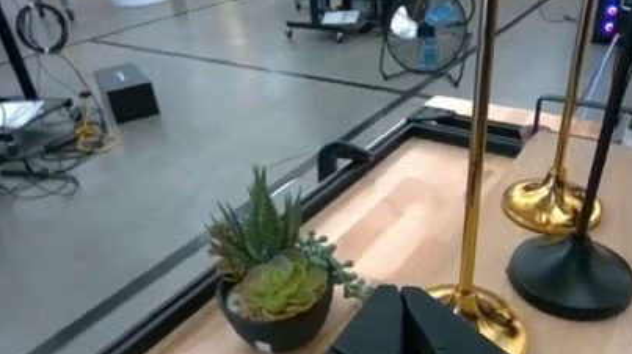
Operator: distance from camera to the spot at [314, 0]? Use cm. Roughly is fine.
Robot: 438 cm
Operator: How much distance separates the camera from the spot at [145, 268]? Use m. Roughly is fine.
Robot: 1.95 m
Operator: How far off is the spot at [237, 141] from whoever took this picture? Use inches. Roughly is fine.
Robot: 113 in
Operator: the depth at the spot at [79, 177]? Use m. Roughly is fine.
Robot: 2.66 m
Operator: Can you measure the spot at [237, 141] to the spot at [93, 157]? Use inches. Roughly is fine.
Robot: 31 in
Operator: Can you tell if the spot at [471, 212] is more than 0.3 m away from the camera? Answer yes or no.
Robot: No
